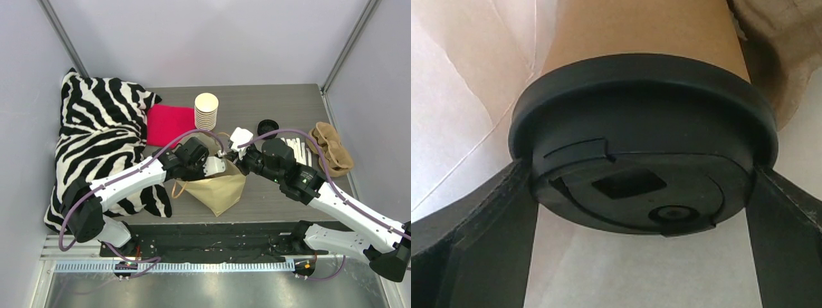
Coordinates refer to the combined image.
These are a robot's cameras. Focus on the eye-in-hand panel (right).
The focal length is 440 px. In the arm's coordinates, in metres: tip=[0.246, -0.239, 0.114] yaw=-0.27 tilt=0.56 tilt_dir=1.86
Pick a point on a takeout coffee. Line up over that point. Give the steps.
Takeout coffee: at (643, 14)
Spot straight below the gripper: (643, 170)
Error right in the image: about -0.007 m
Error up in the image: about 0.049 m
Image right, in the arm's axes = (cos(yaw), sin(yaw)) = (cos(-0.27), sin(-0.27)) = (0.964, -0.267)
Image up, in the arm's axes = (-sin(yaw), cos(yaw)) = (0.267, 0.964)
Move = error right * image right + error up * image up = -0.007 * (0.964, -0.267) + 0.049 * (0.267, 0.964) = (0.006, 0.049) m
Goal = tip + move = (0.246, -0.239) + (0.006, 0.049) = (0.252, -0.190) m
Length of the move = sqrt(0.006^2 + 0.049^2) = 0.049 m
Already lined up (within 0.02 m)? 0.049 >= 0.02, so no
